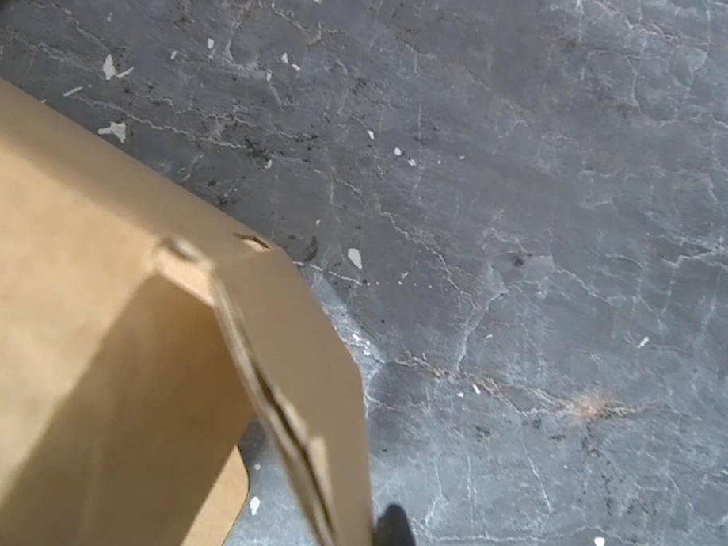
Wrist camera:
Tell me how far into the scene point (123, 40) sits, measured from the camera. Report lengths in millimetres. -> about 217 mm
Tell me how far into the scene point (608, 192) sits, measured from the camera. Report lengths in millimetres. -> about 236 mm
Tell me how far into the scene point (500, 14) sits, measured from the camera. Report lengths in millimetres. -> about 227 mm
